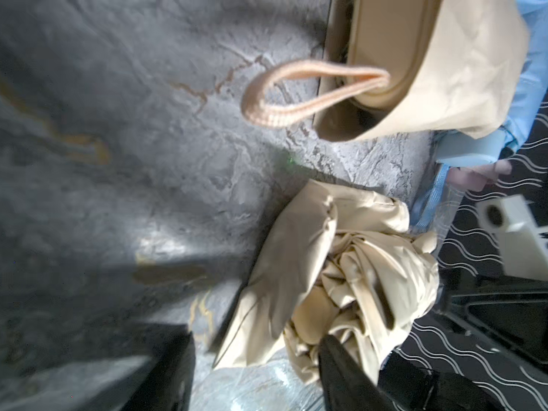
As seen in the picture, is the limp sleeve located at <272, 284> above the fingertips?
yes
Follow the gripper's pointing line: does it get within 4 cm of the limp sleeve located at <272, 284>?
yes
